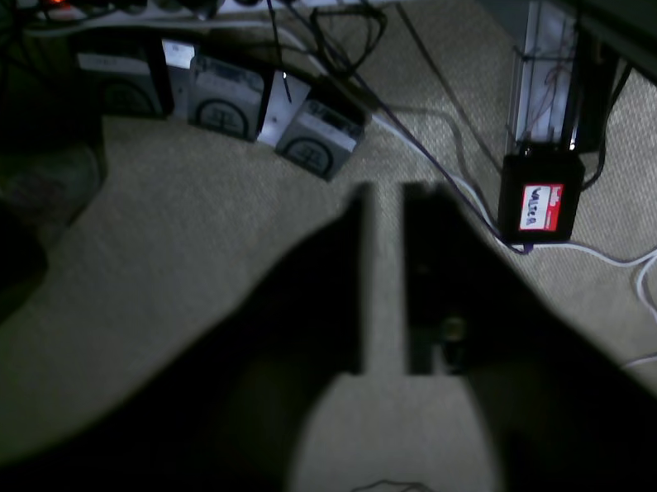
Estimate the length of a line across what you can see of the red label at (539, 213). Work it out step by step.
Real span ≈ 6.5 cm
Edges: (537, 230), (544, 184)
Apparent span = √((544 - 537)² + (230 - 184)²) = 47 px
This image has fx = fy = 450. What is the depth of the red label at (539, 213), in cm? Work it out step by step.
Distance from the camera = focal length × real span / apparent span = 450 × 6.5 / 47 = 62.2 cm
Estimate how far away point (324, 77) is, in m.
0.594
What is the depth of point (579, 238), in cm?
74.8
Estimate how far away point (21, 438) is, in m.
1.121
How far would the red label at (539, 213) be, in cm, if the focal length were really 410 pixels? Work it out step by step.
Distance from the camera = focal length × real span / apparent span = 410 × 6.5 / 47 = 56.7 cm
